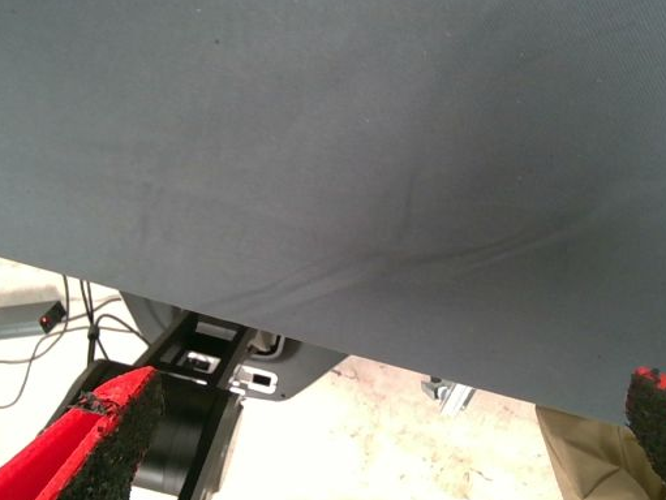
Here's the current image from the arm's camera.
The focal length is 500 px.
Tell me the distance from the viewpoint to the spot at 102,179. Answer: 23.5 centimetres.
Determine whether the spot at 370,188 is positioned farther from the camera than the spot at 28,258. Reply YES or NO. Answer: NO.
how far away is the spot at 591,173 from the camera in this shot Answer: 21.0 centimetres.
